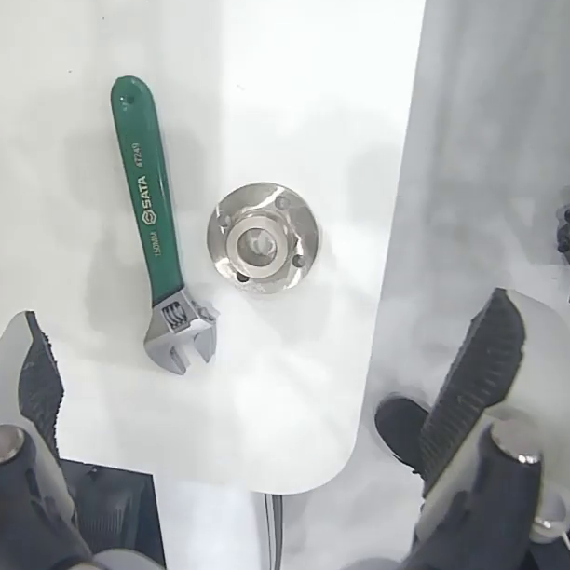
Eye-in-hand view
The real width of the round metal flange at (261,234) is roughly 5.8 cm.
